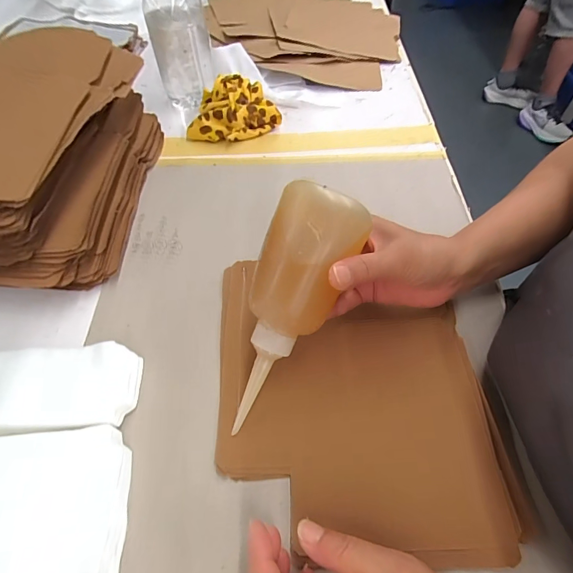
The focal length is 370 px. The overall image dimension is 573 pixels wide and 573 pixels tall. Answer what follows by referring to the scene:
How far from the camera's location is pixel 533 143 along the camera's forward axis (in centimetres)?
188.4

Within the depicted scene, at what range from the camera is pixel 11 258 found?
301 millimetres

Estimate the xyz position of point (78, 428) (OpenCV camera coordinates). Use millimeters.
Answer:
(-142, 98, 248)

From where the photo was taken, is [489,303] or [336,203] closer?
[336,203]

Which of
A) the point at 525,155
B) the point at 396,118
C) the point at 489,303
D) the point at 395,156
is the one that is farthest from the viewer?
the point at 525,155

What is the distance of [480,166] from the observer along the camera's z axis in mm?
1879

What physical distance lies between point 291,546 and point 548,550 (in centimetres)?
16.0

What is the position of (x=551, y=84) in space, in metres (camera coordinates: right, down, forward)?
(1.303, -0.974, 1.853)

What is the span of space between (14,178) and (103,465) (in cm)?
43.8

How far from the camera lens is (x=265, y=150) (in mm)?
480

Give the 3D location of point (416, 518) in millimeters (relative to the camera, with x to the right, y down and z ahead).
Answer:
(85, 151, 220)

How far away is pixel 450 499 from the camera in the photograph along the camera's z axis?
0.224 metres

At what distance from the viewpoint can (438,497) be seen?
0.226m

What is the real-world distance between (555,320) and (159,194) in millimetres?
385

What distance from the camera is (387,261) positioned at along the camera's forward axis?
245 millimetres

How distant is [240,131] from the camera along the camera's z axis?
1.567ft

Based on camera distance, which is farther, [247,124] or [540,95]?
[540,95]

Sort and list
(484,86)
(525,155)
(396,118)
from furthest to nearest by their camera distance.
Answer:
(484,86) > (525,155) > (396,118)

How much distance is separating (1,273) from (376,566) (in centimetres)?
34.2

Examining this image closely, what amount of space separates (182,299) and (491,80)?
247.5cm

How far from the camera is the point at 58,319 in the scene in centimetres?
32.5

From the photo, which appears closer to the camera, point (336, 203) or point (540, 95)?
point (336, 203)

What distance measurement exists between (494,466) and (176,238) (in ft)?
1.114
